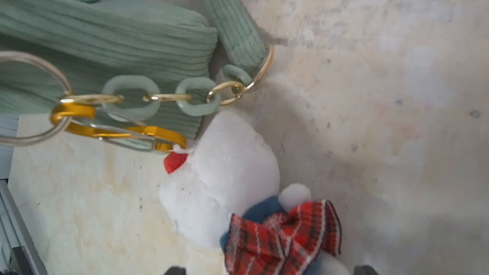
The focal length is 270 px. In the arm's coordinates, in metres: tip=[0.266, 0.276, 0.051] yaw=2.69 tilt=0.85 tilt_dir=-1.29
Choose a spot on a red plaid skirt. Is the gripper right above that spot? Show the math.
Red plaid skirt: pixel (271, 251)
Where the gripper would land: (270, 272)
Offset right in the picture: about 0.005 m
Offset up in the picture: about 0.009 m
Picture right, in the arm's axes = (cos(yaw), sin(yaw)) = (cos(2.69), sin(2.69)) = (-0.900, 0.436)
Picture up, in the arm's axes = (-sin(yaw), cos(yaw)) = (-0.436, -0.900)
Move = offset right * picture right + offset up * picture up = 0.005 * (-0.900, 0.436) + 0.009 * (-0.436, -0.900) = (-0.008, -0.006) m
Goal = tip + move = (0.266, 0.276) + (-0.008, -0.006) = (0.258, 0.270) m
Distance to move = sqrt((-0.008)^2 + (-0.006)^2) = 0.010 m
Lined up (within 0.02 m)? 0.010 < 0.02, so yes
